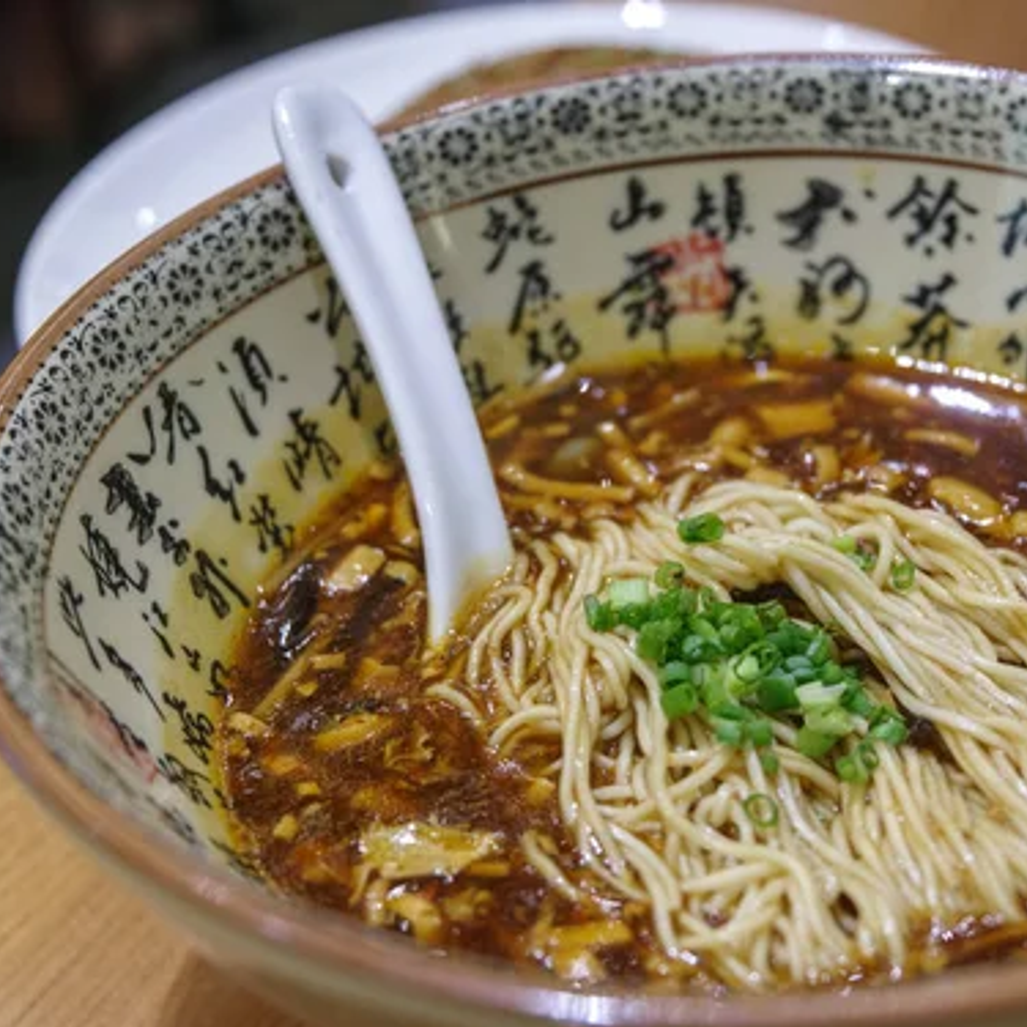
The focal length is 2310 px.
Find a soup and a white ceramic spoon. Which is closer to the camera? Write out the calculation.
Soup: at (787, 683), depth ≈ 32.8 cm
White ceramic spoon: at (398, 340), depth ≈ 37.9 cm
Compare the depths: 32.8 < 37.9
Closer to the camera: soup
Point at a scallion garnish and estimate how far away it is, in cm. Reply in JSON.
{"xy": [749, 666], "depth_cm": 33.0}
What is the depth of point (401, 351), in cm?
37.9
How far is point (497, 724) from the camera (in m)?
0.342
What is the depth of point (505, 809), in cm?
32.8
